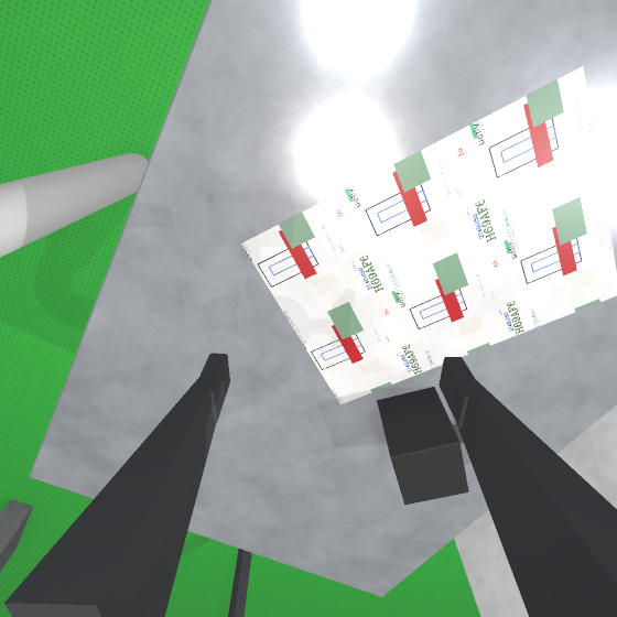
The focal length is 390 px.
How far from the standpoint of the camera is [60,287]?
1.162m

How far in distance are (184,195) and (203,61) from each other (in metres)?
0.101

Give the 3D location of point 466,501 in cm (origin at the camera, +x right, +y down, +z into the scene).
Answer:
(20.8, 25.4, 50.9)

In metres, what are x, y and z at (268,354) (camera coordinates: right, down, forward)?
(-0.042, 0.047, 0.403)

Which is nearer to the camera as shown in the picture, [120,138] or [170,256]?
[170,256]

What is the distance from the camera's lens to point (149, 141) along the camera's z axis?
0.980 m

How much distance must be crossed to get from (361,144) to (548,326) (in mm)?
259

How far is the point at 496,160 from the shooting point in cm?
31.7

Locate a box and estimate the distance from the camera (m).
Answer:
[422, 446], 0.359 m

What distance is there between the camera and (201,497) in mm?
504

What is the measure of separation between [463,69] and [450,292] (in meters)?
0.183

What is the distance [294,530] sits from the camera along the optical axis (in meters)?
0.535

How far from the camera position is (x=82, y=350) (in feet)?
1.314

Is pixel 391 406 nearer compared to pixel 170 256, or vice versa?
pixel 170 256

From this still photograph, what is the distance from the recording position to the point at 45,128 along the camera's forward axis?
96.6cm

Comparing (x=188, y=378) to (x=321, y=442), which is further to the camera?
(x=321, y=442)

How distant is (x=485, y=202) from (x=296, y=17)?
20.5 cm

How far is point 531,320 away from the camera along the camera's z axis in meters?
0.385
